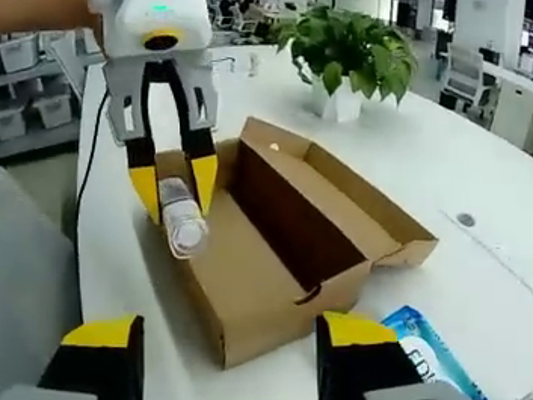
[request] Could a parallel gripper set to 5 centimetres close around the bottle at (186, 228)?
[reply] Yes.
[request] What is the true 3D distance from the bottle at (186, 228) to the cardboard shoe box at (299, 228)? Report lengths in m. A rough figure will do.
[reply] 0.20
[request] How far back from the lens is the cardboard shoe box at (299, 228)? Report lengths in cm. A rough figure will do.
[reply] 38
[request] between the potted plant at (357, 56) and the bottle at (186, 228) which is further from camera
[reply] potted plant
